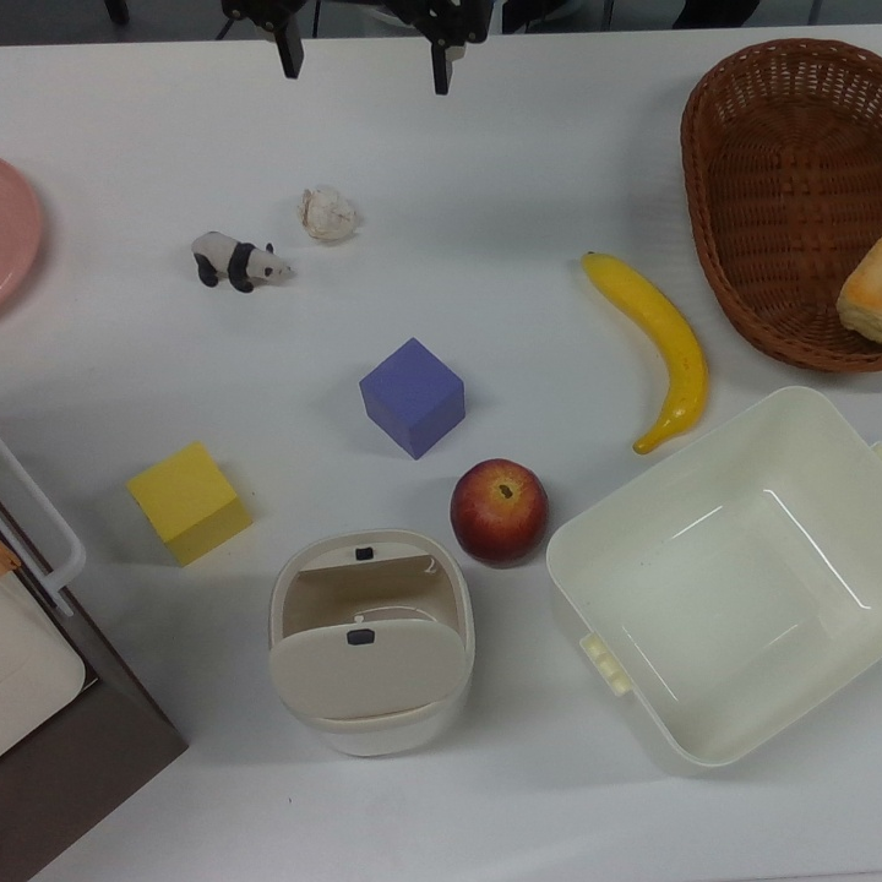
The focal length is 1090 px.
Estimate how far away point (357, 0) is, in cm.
60.1
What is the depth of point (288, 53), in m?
0.65
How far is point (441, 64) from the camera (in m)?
0.64
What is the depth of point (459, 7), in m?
0.59
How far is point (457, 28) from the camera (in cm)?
61.3
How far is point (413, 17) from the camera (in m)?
0.60
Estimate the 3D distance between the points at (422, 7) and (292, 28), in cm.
9.4
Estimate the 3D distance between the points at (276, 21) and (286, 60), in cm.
3.2
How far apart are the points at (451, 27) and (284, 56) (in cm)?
10.6
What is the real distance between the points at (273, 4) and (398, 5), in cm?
7.2
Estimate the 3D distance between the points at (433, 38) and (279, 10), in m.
0.09
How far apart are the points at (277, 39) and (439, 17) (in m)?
0.10
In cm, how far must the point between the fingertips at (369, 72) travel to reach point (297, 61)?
4.4
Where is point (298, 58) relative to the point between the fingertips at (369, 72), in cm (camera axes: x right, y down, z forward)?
-4.3, -0.9, -0.1
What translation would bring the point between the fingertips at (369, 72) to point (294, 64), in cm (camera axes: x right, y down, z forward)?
-4.4, -0.3, -0.6
